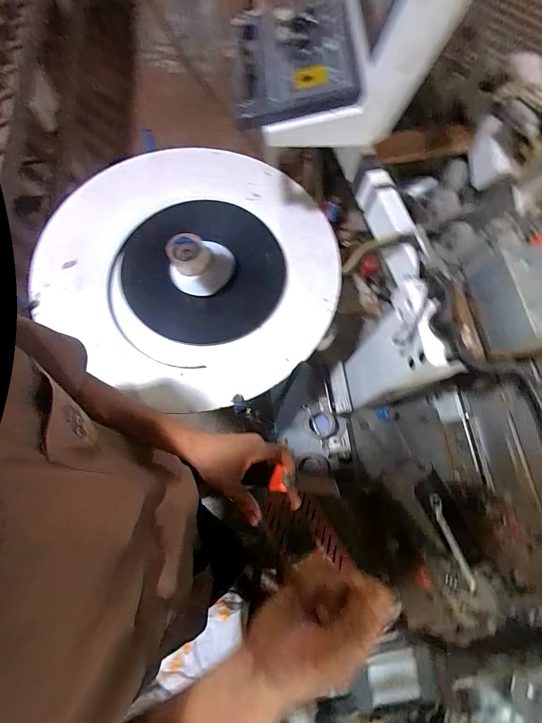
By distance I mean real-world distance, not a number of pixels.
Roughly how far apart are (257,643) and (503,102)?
0.932 metres

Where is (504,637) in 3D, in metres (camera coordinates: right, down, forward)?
(0.415, 0.490, 0.568)

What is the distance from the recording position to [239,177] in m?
0.948

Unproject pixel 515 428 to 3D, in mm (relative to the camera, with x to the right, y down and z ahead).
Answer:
(521, 142, 680)

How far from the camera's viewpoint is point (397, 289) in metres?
0.656

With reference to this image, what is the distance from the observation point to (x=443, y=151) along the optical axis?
0.749 m

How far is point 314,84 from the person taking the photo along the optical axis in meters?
0.614

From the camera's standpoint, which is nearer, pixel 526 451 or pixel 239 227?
pixel 526 451

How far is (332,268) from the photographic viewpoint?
2.704 ft

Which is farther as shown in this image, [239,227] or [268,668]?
[239,227]

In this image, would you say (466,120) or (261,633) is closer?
(261,633)

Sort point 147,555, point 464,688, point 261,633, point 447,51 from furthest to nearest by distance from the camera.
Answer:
1. point 447,51
2. point 464,688
3. point 147,555
4. point 261,633

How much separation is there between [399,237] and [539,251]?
0.722ft

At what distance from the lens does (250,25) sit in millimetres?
721

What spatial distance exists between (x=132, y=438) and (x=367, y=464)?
497 mm

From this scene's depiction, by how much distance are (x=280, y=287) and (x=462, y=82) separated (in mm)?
761

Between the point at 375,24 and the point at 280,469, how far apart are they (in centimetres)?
76.6

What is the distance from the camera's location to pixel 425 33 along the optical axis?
1.662 ft

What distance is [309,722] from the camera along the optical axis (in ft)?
2.512

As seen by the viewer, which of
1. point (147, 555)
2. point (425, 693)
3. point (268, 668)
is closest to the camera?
point (268, 668)

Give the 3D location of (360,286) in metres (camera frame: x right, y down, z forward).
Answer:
(0.316, -0.266, 1.134)

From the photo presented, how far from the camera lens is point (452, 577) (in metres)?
0.540

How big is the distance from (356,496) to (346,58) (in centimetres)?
86.9
